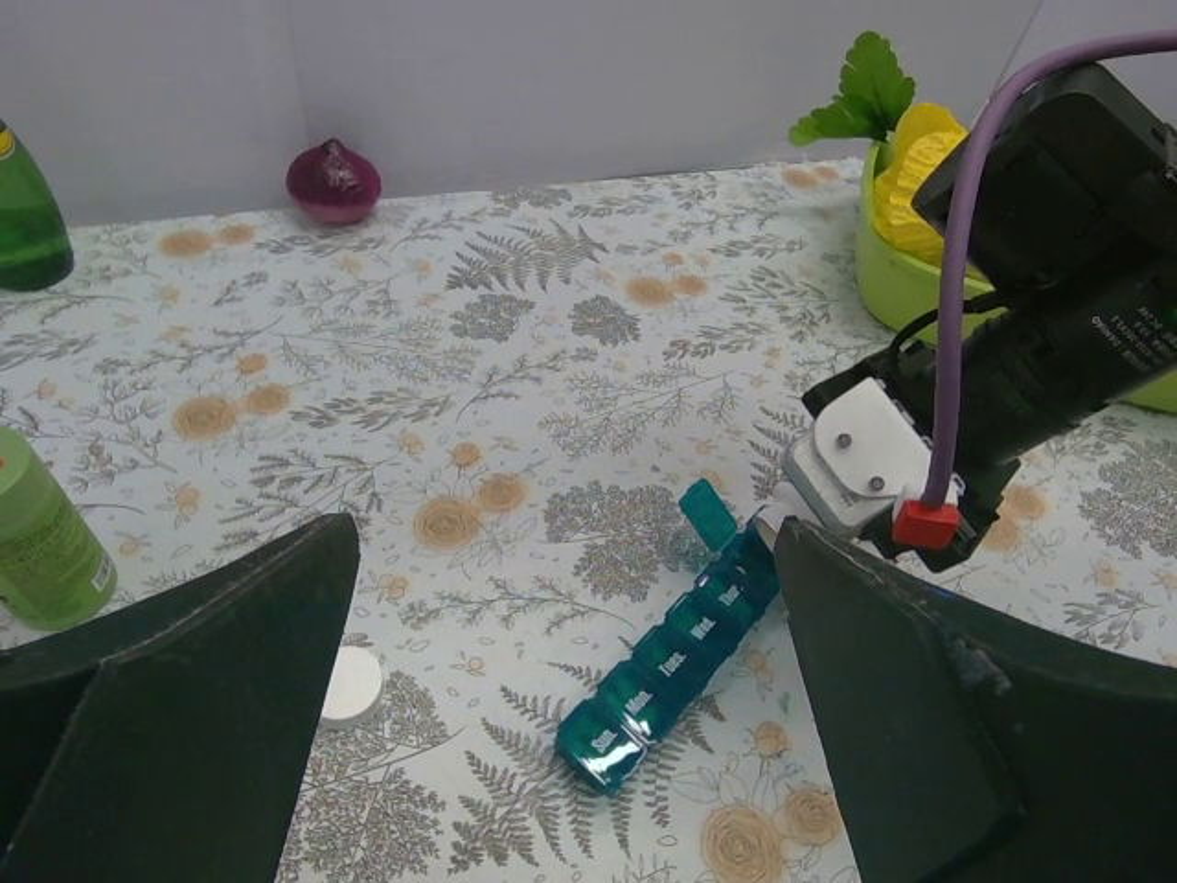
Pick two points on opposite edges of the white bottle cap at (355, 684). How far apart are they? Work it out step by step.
Physical span ~ 3.8 cm
Opposite edges: (345, 727), (365, 650)
Apparent span = sqrt((365 - 345)**2 + (727 - 650)**2) = 80 px
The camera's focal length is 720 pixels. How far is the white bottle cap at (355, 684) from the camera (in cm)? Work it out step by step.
Depth = focal length * physical span / apparent span = 720 * 3.8 / 80 = 34.2 cm
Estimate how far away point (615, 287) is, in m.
0.615
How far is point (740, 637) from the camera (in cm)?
39.2
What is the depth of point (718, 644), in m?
0.386
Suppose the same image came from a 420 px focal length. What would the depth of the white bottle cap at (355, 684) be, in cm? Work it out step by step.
Depth = focal length * physical span / apparent span = 420 * 3.8 / 80 = 19.9 cm
